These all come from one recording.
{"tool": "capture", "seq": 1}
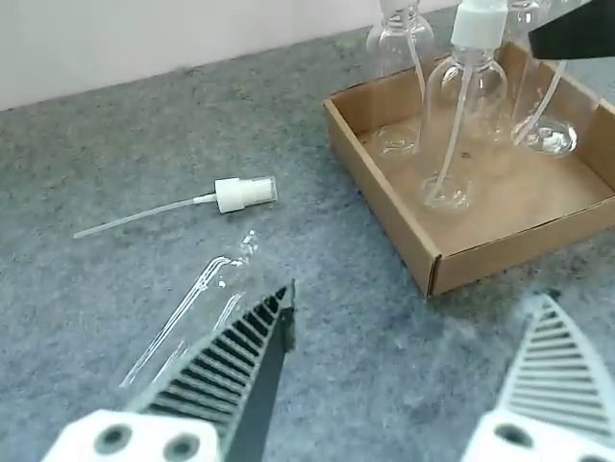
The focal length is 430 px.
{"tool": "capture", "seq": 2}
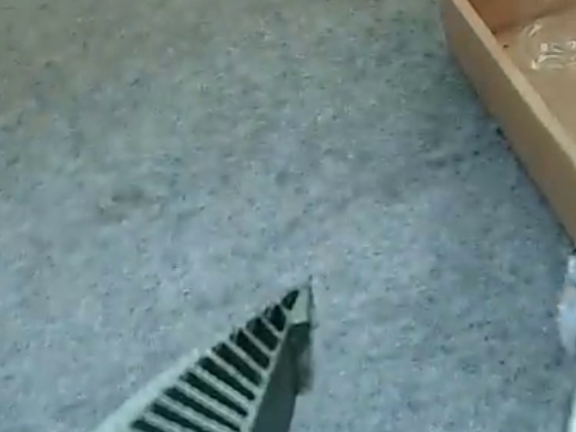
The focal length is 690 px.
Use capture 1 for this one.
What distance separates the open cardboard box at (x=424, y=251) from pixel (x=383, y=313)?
46 millimeters
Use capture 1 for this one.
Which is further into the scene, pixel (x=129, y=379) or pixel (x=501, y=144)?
pixel (x=501, y=144)
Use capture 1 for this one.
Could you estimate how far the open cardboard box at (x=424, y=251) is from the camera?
221 millimeters
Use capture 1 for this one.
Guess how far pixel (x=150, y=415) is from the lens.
82 millimeters
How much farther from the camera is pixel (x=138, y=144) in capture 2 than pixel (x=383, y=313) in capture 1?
80 millimeters
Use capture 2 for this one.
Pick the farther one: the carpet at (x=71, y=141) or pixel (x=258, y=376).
the carpet at (x=71, y=141)
